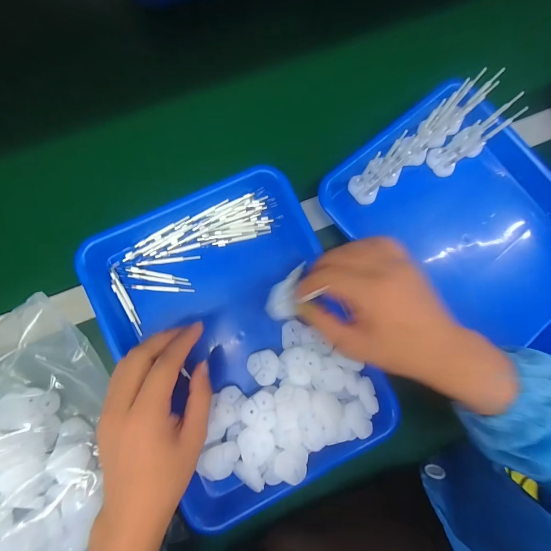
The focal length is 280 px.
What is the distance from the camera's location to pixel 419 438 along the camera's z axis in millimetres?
374

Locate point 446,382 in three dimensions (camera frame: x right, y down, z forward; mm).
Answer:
(136, 85, 223)

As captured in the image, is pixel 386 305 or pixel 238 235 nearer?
pixel 386 305

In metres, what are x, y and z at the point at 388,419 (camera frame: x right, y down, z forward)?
(0.123, 0.156, 0.304)

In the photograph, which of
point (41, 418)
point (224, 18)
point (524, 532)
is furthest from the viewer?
point (224, 18)

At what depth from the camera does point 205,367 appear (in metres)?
0.267

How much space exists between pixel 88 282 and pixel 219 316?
0.473 ft

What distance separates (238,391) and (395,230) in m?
0.277

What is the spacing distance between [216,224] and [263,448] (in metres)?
0.245

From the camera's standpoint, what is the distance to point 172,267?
32.2 centimetres

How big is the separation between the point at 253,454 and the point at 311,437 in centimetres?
6.0

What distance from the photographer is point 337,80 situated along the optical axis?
0.723m

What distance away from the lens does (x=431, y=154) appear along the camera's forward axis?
34.9 centimetres

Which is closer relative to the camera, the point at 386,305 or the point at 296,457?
the point at 386,305

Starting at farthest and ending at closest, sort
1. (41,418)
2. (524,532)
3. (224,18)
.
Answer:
(224,18), (41,418), (524,532)

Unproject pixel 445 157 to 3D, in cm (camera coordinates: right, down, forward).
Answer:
(20.8, -14.5, 34.4)

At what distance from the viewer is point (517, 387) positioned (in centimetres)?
21.9

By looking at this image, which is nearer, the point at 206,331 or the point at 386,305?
the point at 386,305

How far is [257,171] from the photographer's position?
319 mm

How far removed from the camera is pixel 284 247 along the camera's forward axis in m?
0.341

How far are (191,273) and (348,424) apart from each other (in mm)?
238

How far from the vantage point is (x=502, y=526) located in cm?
22.7

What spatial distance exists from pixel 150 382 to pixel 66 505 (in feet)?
0.577
